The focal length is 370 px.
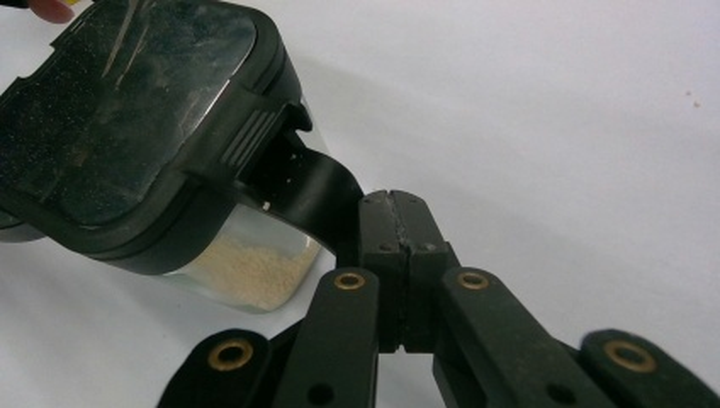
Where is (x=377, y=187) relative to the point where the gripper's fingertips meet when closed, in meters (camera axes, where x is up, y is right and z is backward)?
(0.014, 0.000, -0.056)

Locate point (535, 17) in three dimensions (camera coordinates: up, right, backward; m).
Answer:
(0.098, 0.093, -0.193)

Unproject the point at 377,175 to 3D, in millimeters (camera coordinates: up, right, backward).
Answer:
(13, 9, -171)

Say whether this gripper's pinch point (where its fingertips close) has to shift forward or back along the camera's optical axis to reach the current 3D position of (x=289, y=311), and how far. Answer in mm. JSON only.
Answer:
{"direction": "forward", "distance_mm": 38}

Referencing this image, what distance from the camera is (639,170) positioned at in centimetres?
14.7

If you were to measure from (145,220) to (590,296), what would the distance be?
0.465 ft

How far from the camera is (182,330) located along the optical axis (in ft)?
0.52

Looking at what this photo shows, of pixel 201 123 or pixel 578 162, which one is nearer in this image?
pixel 201 123

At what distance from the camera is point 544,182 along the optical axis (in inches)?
6.02

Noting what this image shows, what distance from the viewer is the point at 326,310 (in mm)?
63

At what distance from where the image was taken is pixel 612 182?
0.482 ft

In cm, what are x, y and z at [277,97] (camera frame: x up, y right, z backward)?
(2.5, -2.0, -8.8)

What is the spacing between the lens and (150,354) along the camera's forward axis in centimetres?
15.5

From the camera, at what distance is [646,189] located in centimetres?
14.3

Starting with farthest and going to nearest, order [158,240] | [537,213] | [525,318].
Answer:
[537,213] > [158,240] > [525,318]

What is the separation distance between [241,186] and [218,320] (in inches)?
3.73

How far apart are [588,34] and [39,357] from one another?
0.984 feet

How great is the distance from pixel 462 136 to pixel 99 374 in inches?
7.48

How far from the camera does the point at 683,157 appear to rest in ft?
0.48

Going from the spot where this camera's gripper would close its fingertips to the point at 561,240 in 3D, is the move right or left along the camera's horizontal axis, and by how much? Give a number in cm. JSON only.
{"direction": "right", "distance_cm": 6.9}

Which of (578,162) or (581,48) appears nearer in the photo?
(578,162)

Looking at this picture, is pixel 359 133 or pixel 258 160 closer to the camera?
pixel 258 160

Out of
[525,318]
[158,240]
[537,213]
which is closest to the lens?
[525,318]

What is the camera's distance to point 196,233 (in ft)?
0.30

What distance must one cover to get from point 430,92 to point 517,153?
54 mm

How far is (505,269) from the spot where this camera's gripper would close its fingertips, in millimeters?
58

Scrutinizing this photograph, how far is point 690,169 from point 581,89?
54 millimetres
